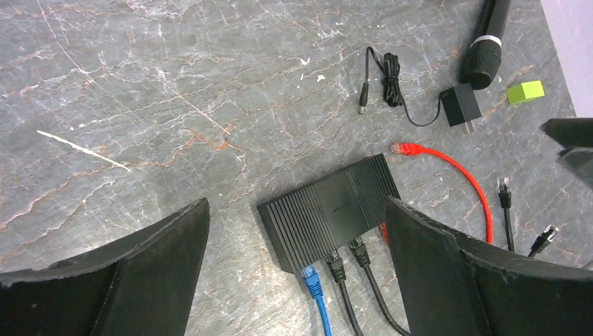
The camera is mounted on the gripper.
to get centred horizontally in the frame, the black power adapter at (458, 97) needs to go left.
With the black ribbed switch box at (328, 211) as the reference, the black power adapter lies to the right in the picture.
